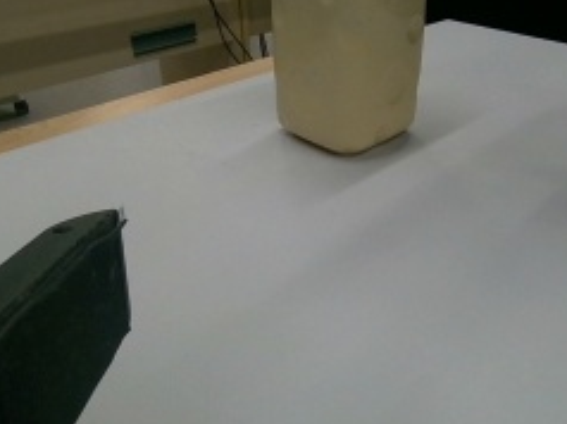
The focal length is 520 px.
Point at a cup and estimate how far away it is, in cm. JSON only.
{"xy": [349, 5], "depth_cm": 29.4}
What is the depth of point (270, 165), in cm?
34.7
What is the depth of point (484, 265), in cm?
25.4
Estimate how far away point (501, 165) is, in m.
0.340
